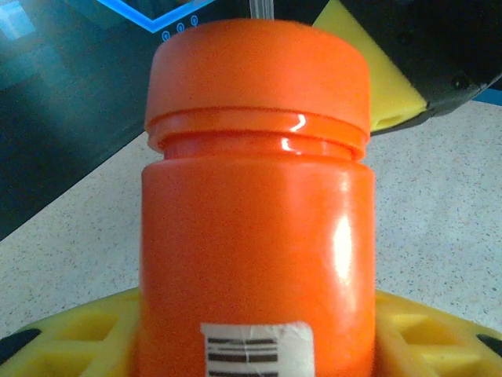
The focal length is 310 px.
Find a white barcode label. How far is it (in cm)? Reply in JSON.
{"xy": [256, 349], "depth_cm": 4.8}
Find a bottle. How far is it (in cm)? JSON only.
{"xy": [256, 272], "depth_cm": 4.9}
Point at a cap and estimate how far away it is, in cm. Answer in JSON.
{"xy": [279, 66], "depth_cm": 5.0}
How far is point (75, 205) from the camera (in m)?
0.452
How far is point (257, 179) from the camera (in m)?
0.049
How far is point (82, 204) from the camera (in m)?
0.452
